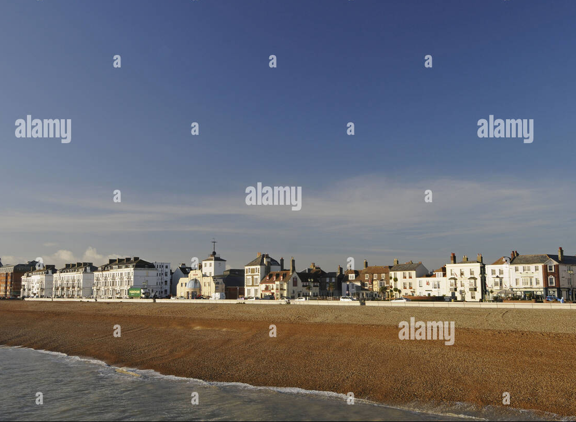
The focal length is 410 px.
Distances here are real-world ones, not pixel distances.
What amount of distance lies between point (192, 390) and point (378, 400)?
33.7 ft

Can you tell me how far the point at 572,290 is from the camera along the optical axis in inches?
2884

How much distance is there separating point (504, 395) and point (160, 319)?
1802 inches

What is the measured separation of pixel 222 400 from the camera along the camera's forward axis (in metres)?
20.9

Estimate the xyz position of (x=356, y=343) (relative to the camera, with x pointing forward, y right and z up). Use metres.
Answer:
(33.05, 5.46, -10.74)

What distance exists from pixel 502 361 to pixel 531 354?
8.83 ft

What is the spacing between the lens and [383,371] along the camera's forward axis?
2509 centimetres

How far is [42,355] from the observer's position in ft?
117

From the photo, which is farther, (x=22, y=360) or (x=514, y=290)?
(x=514, y=290)

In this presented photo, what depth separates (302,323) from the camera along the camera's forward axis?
149ft

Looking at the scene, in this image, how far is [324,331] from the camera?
3965 cm

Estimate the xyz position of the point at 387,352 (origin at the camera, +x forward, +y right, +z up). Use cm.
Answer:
(2964, 716, -1024)

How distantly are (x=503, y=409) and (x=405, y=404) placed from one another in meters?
4.22

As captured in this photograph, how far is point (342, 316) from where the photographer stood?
47180 millimetres

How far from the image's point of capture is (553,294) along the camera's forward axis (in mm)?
71910

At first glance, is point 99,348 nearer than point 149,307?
Yes

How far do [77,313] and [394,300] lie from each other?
55473 millimetres

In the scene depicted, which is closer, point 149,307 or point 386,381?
point 386,381

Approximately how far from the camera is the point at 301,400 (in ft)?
68.3

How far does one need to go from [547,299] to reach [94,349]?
63063 mm

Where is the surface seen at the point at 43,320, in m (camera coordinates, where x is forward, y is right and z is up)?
(63.83, -38.96, -17.54)

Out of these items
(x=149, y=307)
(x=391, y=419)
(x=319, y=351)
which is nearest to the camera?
(x=391, y=419)

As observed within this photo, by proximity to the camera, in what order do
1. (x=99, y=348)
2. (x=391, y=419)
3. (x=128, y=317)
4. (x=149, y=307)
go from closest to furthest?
(x=391, y=419)
(x=99, y=348)
(x=128, y=317)
(x=149, y=307)
